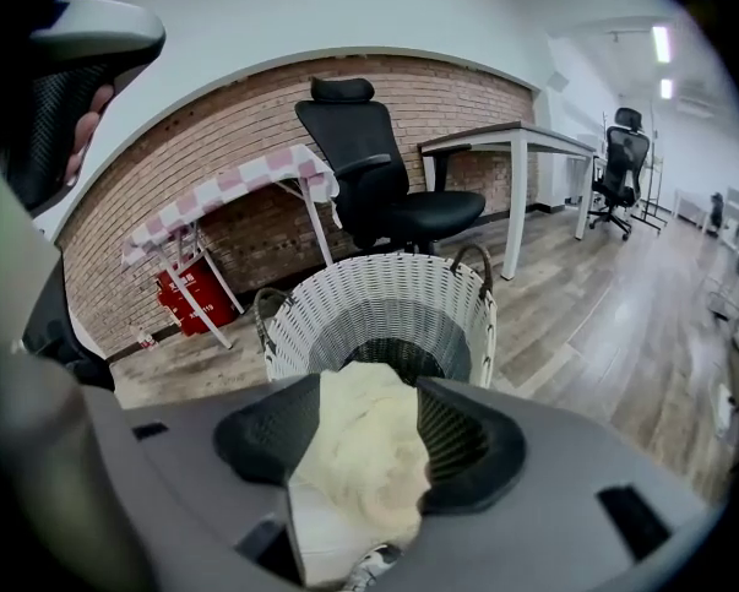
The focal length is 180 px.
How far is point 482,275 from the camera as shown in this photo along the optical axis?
36.37 inches

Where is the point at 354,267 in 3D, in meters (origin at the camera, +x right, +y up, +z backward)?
(-0.038, 0.072, -0.466)

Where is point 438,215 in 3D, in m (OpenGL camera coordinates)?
(0.201, 0.237, -0.500)

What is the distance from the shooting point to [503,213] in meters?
1.478

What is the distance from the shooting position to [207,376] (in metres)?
0.724

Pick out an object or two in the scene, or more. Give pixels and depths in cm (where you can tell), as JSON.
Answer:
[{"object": "brick wall", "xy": [232, 137]}, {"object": "garment", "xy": [359, 456]}, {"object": "black office chair", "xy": [378, 174], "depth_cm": 75.6}, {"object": "basket", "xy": [342, 309]}]

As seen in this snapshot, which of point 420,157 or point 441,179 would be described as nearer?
point 441,179

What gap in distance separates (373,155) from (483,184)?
44.63 inches

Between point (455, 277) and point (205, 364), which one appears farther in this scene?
point (205, 364)

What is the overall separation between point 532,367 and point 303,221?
4.360ft

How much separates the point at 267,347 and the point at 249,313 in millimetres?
1092

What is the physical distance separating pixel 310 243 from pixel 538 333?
50.85 inches

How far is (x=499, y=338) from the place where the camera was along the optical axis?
61.2cm

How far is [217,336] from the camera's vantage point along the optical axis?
81.2 cm

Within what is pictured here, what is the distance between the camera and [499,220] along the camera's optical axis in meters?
1.503

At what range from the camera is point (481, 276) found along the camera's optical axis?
91.9 cm

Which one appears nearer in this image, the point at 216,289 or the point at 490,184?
the point at 216,289

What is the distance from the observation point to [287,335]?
0.318 meters
